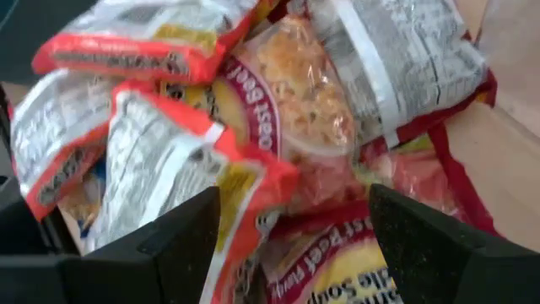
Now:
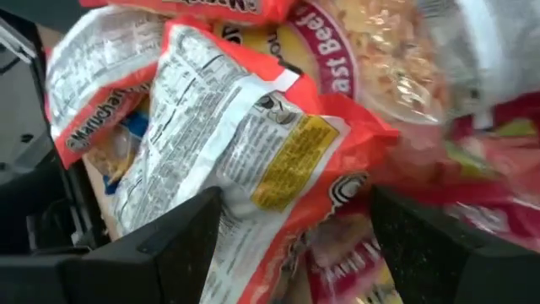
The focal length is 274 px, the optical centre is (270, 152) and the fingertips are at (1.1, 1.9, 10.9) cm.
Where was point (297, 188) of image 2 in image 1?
[231, 223]
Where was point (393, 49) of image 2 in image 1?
[306, 93]
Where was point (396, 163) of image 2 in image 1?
[315, 189]
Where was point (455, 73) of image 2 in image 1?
[361, 105]
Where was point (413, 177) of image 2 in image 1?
[332, 198]
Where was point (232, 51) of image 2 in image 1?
[169, 112]
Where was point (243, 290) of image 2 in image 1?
out of view
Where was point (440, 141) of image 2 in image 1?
[347, 167]
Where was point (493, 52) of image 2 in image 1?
[385, 88]
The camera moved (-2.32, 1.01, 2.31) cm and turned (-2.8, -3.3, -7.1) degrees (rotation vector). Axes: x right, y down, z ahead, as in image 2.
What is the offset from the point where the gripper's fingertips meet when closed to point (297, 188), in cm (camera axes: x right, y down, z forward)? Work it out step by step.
In image 1: (231, 223)
Lens distortion: small
Without the rotation = (231, 223) rotated by (2.8, 3.3, 7.1) degrees = (240, 204)
Disparity in x = 240 - 297 = -57 px
Pixels from centre = 240 - 270 = -30 px
Depth = (focal length * move right - pixels from centre * move ahead) / disparity = (274 * (-2.32) - (-30) * 2.31) / (-57) = (-635.68 - (-69.3)) / (-57) = -566.38 / (-57) = 9.9 cm
Right of the camera = (x - centre x) * depth / focal length = (297 - 270) * 9.9 / 274 = 1.0 cm
Down from the camera = (y - centre y) * depth / focal length = (188 - 152) * 9.9 / 274 = 1.3 cm
From the fingertips = (right, down, depth) - fingertips = (1.0, 1.3, 9.9) - (1.1, 1.9, 10.9) = (-0.1, -0.6, -1.0) cm
Would closing now pinch that exact spot? yes
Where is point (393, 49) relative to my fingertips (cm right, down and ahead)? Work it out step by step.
In image 1: (306, 93)
Lens distortion: small
Without the rotation = (306, 93) rotated by (2.8, 3.3, 7.1) degrees = (331, 84)
Disparity in x = 331 - 393 = -62 px
Pixels from centre = 331 - 270 = 61 px
Depth = (focal length * move right - pixels from centre * move ahead) / disparity = (274 * (-2.32) - 61 * 2.31) / (-62) = (-635.68 - 140.91) / (-62) = -776.59 / (-62) = 12.5 cm
Right of the camera = (x - centre x) * depth / focal length = (393 - 270) * 12.5 / 274 = 5.6 cm
Down from the camera = (y - centre y) * depth / focal length = (49 - 152) * 12.5 / 274 = -4.7 cm
From the fingertips = (right, down, depth) - fingertips = (5.6, -4.7, 12.5) - (1.1, 1.9, 10.9) = (4.5, -6.6, 1.6) cm
Would closing now pinch that exact spot? no
